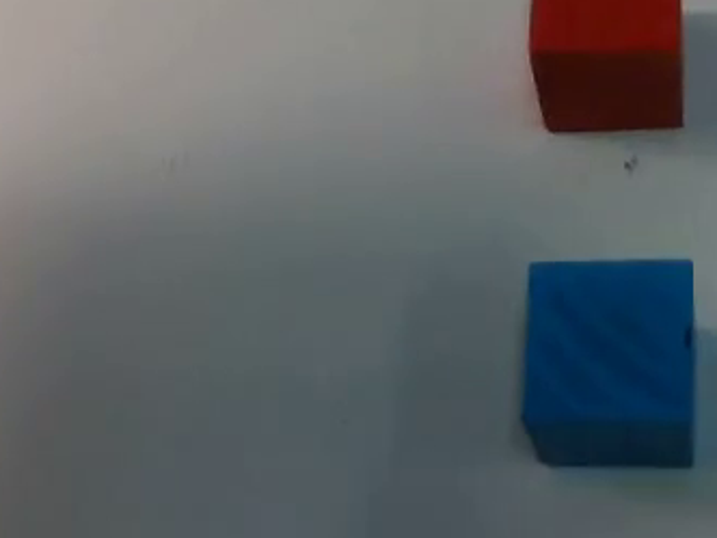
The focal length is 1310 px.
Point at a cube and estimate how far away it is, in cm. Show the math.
Position in the image: (612, 327)
Edge pixels: (609, 262), (609, 465)
Span in the image = 465 - 262 = 203 px
True span ~ 6.4 cm
Distance from the camera = focal length * true span / span in the image = 1310 * 6.4 / 203 = 41.3 cm
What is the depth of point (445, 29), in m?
0.499
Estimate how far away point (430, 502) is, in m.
0.423
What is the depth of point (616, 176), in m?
0.460
